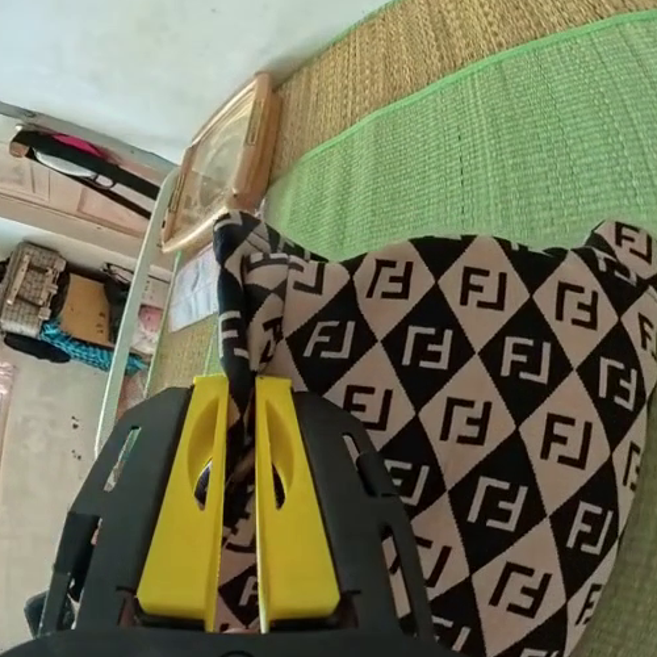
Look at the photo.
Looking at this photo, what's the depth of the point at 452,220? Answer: It's 38.4 centimeters away.
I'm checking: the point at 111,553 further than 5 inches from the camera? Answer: no
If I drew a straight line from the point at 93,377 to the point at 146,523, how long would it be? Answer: Estimated: 317.1 centimeters.
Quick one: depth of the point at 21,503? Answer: About 202.6 centimeters.
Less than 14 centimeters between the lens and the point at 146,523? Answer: yes
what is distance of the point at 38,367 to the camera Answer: 227.4 centimeters.
